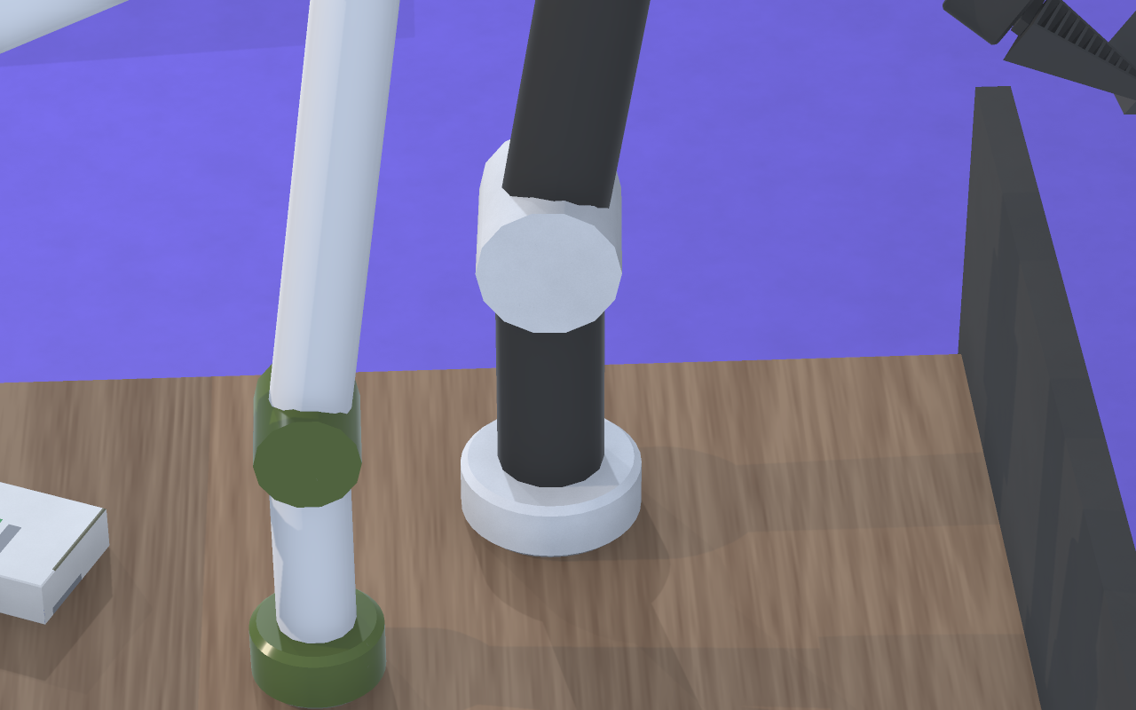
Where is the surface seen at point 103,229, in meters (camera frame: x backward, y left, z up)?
(-3.755, 0.440, 0.119)

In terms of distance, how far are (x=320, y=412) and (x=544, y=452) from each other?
0.213 meters

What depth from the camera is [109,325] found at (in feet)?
11.890

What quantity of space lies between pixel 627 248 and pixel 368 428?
57.90 inches

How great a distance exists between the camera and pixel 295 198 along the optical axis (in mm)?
1914

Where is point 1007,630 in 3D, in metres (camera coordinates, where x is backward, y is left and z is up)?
(-2.121, -0.235, -0.147)

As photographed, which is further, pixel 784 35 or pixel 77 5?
pixel 784 35

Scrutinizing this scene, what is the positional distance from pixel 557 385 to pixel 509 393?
0.030m

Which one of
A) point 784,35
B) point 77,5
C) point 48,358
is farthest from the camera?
point 784,35

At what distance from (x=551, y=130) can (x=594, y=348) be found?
14.6cm

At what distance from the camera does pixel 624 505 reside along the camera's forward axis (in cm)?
217.4

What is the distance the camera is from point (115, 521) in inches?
86.66

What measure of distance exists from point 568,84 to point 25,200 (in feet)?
6.071

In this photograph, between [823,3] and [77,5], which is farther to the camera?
[823,3]

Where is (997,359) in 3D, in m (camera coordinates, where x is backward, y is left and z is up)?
(-2.188, -0.237, -0.003)

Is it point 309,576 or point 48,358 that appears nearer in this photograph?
point 309,576

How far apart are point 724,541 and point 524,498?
0.378 ft

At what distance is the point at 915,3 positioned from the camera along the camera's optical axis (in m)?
4.100

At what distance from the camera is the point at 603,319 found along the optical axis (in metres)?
2.134

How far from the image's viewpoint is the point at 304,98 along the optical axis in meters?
1.883

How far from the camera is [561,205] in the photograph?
6.749 feet

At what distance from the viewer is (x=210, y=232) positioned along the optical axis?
3.750m

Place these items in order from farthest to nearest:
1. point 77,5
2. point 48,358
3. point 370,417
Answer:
point 48,358
point 370,417
point 77,5
